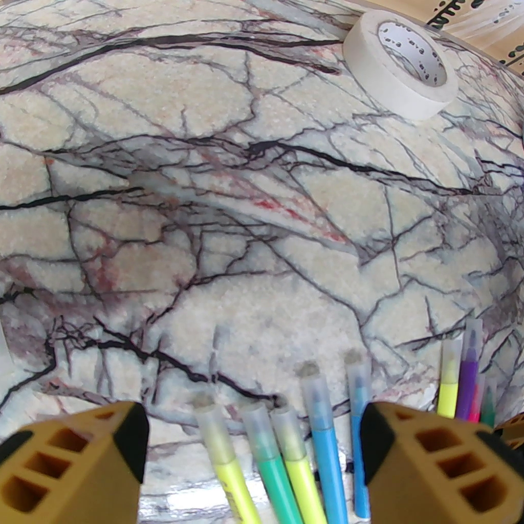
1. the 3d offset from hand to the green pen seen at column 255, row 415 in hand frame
0.007 m right, 0.084 m down and 0.057 m forward.
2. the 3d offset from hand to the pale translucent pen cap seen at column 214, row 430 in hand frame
0.016 m left, 0.089 m down and 0.049 m forward.
